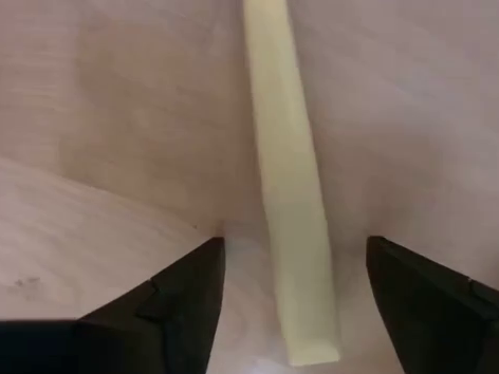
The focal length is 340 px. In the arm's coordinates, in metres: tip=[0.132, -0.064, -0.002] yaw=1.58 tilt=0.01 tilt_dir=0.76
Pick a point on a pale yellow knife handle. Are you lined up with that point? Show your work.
Pale yellow knife handle: at (293, 202)
Going straight down, the gripper lands at: (294, 249)
Offset right in the picture ≈ -0.001 m
Offset up in the picture ≈ 0.016 m
Picture right, in the arm's axes = (cos(yaw), sin(yaw)) = (cos(1.58), sin(1.58)) = (-0.009, 1.000)
Picture up, in the arm's axes = (-sin(yaw), cos(yaw)) = (-1.000, -0.009)
Move = offset right × picture right + offset up × picture up = -0.001 × (-0.009, 1.000) + 0.016 × (-1.000, -0.009) = (-0.016, -0.001) m
Goal = tip + move = (0.132, -0.064) + (-0.016, -0.001) = (0.116, -0.065) m
Distance to move = √((-0.016)² + (-0.001)²) = 0.016 m
Lined up (within 0.02 m)? 0.016 < 0.02, so yes
